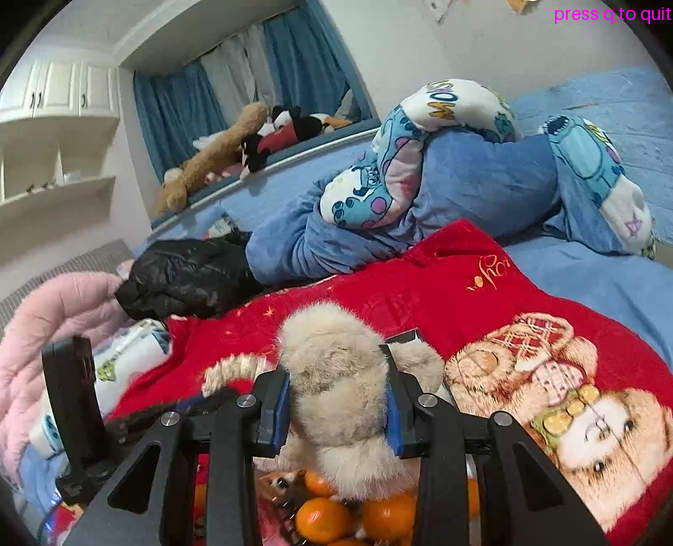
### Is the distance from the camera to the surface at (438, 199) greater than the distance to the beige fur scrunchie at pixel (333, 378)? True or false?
True

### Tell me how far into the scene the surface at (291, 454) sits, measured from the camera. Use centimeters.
10.0 centimetres

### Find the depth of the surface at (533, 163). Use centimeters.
37.1 centimetres

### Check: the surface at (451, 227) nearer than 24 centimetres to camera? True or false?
False

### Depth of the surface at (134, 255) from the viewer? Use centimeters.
140.3 centimetres

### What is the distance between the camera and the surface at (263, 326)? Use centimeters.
59.0 centimetres

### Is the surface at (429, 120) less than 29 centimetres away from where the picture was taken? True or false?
False

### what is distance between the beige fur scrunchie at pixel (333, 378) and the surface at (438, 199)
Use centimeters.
51.6 centimetres

